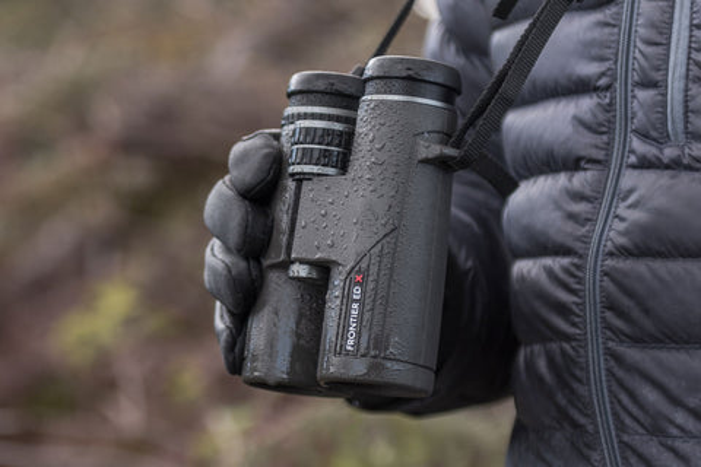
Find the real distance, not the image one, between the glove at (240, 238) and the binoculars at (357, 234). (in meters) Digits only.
0.060

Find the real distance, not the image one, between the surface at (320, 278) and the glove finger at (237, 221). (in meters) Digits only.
0.047

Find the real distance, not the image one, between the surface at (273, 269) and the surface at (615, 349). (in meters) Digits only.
0.145

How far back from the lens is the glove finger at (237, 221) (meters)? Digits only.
0.607

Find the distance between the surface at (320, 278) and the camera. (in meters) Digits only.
0.588

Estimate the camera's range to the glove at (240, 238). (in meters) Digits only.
0.606

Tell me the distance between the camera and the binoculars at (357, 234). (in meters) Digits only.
0.571

